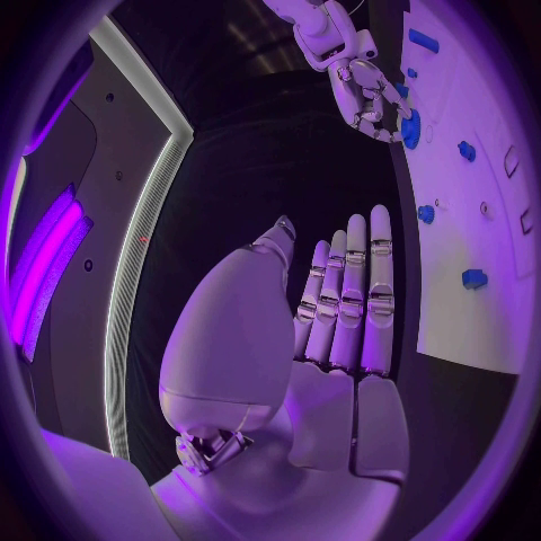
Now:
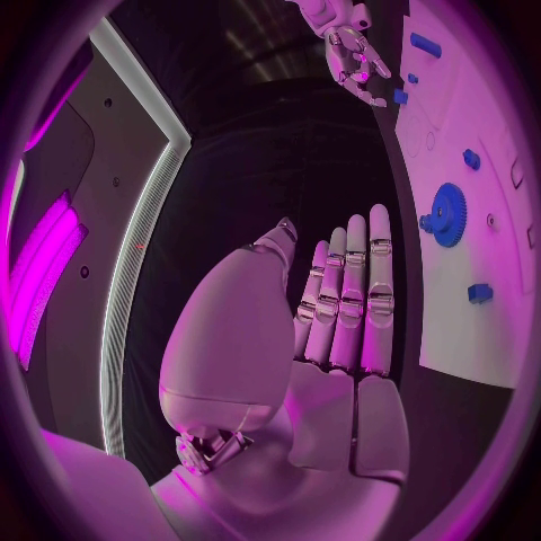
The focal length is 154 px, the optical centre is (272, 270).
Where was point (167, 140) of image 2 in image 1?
[169, 133]
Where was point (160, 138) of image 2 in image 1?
[162, 131]
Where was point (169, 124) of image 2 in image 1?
[172, 117]
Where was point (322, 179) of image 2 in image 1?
[324, 173]
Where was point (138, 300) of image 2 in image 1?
[141, 292]
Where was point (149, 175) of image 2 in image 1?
[151, 168]
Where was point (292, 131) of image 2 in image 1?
[294, 124]
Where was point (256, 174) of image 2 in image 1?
[258, 167]
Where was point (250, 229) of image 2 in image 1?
[253, 221]
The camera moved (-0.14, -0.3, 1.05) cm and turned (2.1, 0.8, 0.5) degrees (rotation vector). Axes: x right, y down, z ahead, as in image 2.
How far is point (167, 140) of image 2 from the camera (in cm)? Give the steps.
In image 1: (169, 133)
Lens distortion: too large to triangulate
Estimated depth ≈ 118.0 cm
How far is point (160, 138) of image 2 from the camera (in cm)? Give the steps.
In image 1: (162, 131)
Lens distortion: too large to triangulate
Estimated depth ≈ 111.5 cm
